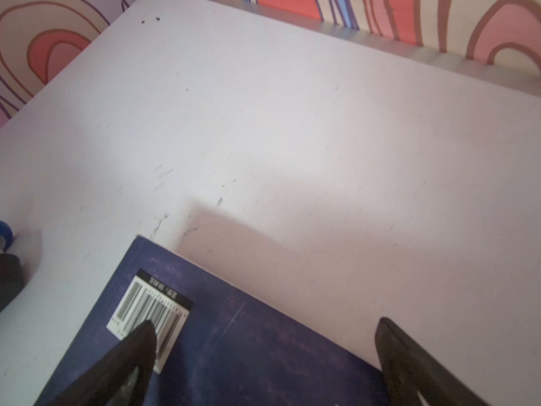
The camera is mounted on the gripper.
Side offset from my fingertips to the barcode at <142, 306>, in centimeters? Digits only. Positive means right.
-6.0
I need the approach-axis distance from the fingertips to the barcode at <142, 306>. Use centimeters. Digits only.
1.3
